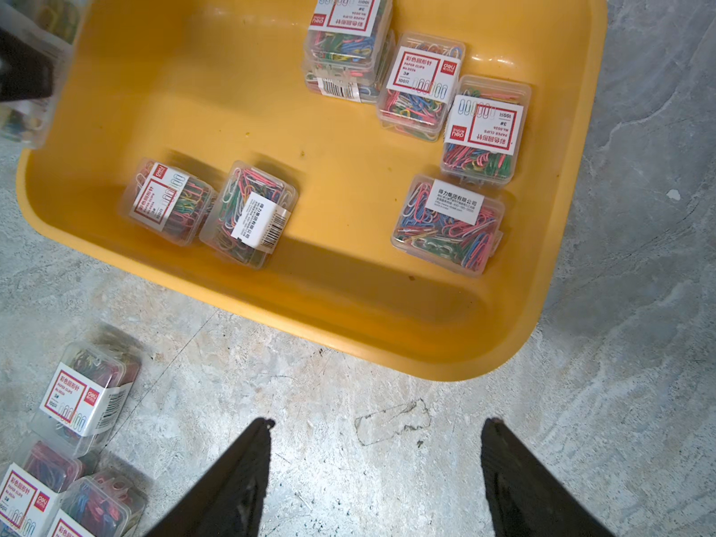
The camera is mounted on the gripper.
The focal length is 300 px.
line length pixel (257,116) to pixel (459,185) (metres):
0.185
real distance pixel (200,493) to pixel (702,440) (metres):
0.288
depth order pixel (702,440) vs pixel (257,116) - farther:
pixel (257,116)
